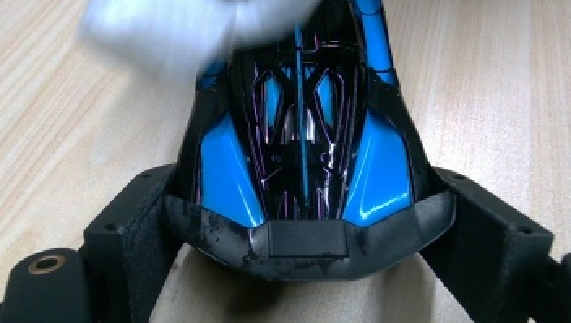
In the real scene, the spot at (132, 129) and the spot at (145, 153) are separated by 1.3 centimeters, point to point.
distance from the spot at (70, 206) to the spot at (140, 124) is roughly 3.8 centimeters
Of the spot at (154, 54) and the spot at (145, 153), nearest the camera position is the spot at (154, 54).
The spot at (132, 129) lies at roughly 13.0 centimeters from the camera.
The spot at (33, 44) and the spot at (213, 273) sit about 13.3 centimeters from each other.
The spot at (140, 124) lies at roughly 13.1 centimeters from the camera.
